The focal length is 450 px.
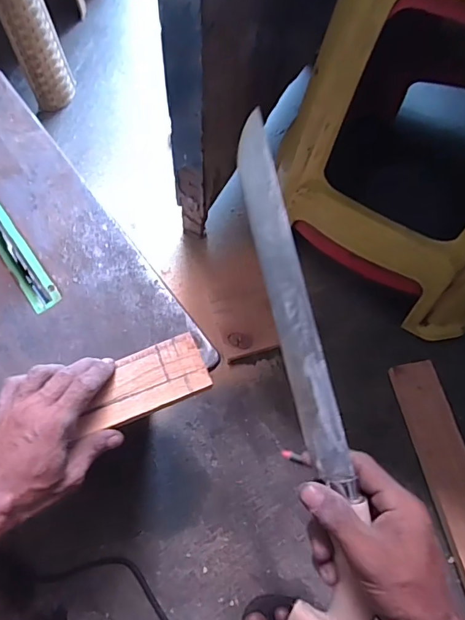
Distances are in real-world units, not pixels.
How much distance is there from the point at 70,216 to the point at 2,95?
213 mm

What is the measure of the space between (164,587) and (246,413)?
0.260 metres

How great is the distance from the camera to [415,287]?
2.080ft

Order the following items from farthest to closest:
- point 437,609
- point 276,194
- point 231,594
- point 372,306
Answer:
point 372,306 > point 231,594 > point 276,194 > point 437,609

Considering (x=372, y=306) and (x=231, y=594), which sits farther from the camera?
(x=372, y=306)

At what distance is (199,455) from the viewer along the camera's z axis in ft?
2.102

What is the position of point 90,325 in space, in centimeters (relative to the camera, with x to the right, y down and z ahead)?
(-15.1, 1.8, 45.4)

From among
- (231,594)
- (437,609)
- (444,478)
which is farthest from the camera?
(444,478)

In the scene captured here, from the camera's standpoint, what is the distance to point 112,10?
98.4 cm

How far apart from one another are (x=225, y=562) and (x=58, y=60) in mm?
889

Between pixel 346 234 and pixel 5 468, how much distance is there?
490 millimetres

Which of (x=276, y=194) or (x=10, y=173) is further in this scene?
(x=10, y=173)

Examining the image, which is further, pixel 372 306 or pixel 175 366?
pixel 372 306

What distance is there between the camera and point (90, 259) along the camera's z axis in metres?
0.485

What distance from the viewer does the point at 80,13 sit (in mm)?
960

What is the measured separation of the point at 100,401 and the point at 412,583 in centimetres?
27.9

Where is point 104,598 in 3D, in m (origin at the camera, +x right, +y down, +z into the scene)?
(-0.172, 0.388, 0.559)

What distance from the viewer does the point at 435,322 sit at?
697 mm

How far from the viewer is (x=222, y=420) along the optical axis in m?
0.662

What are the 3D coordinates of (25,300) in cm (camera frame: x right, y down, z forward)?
(-22.6, -0.9, 46.2)

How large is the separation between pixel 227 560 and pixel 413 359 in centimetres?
39.6

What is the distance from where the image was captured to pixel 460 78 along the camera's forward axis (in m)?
0.755

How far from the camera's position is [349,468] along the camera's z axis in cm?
35.9
